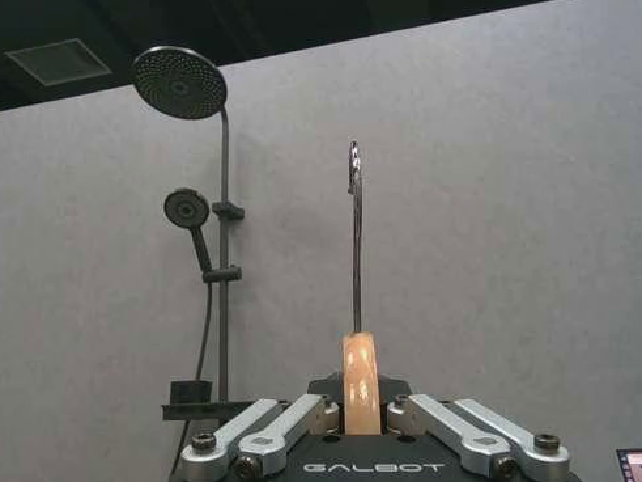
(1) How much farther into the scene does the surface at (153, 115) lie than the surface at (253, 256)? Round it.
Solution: 0.2 m behind.
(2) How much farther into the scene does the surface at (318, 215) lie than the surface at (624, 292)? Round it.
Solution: 0.3 m behind.
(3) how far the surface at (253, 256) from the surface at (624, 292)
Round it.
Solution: I get 0.9 m.
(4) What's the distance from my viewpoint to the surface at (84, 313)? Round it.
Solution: About 1.4 m from the camera.
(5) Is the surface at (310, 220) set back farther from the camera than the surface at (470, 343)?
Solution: yes
